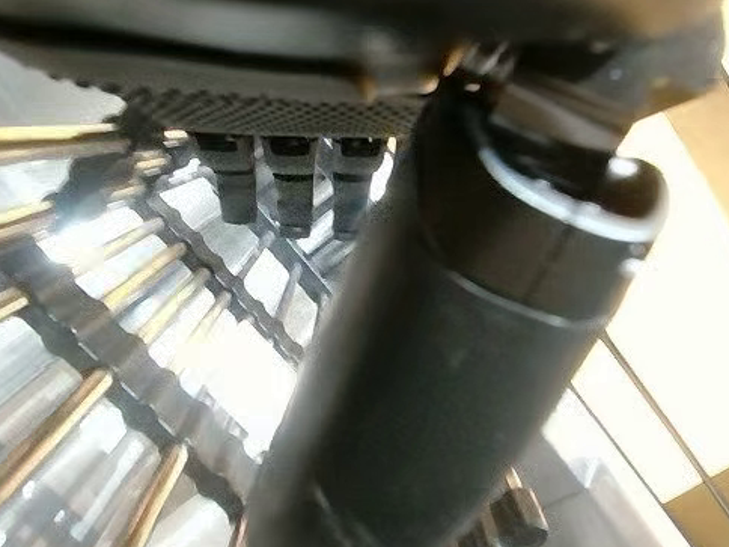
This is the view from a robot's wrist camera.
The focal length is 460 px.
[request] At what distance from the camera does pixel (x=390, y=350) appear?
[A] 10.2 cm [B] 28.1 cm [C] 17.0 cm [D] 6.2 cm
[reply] [D]
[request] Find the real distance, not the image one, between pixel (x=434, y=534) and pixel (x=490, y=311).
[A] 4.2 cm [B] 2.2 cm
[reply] [A]
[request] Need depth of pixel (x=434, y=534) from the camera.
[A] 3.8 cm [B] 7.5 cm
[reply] [B]
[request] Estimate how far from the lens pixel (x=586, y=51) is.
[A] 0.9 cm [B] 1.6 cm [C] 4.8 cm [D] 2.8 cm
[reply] [C]
